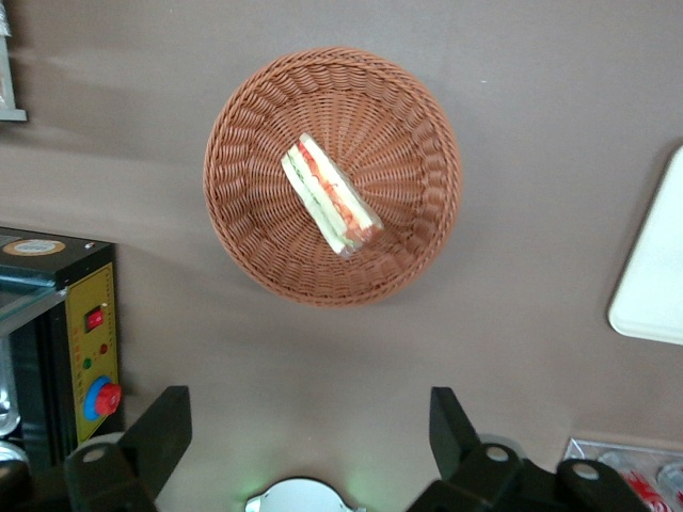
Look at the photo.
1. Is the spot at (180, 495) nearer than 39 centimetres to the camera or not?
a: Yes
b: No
b: No
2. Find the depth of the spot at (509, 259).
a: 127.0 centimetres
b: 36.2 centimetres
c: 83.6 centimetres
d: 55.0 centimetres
d: 55.0 centimetres
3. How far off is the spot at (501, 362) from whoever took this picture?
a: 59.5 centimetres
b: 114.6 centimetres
a: 59.5 centimetres
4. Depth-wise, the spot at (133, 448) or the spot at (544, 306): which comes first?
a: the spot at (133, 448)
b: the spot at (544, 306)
a: the spot at (133, 448)
